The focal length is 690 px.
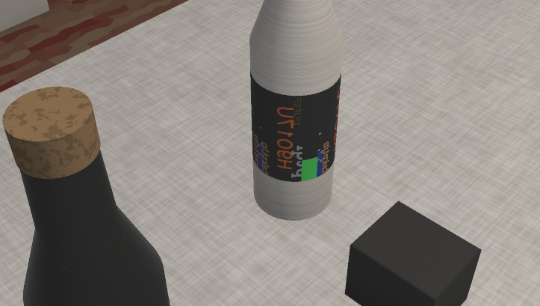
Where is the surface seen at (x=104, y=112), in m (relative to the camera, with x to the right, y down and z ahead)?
(-0.145, -0.035, 0.607)

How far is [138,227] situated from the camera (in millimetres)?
507

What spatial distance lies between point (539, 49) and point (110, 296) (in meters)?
0.543

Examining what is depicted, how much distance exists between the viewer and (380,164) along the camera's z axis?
556 mm

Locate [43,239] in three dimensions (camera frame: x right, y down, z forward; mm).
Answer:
(-85, 32, 262)

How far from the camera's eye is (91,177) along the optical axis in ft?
0.811

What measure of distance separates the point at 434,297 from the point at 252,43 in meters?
0.188

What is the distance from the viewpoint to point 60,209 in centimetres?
24.8

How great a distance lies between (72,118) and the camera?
0.235 meters

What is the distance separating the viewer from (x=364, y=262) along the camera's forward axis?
1.399 feet

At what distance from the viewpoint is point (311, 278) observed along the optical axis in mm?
472

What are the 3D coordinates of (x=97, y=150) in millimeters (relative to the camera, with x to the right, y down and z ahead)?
(-61, -1, 246)

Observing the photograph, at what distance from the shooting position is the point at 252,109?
0.469 m

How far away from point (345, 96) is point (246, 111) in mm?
91

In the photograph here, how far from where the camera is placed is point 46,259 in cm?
26.6

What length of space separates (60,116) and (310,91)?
0.728 feet
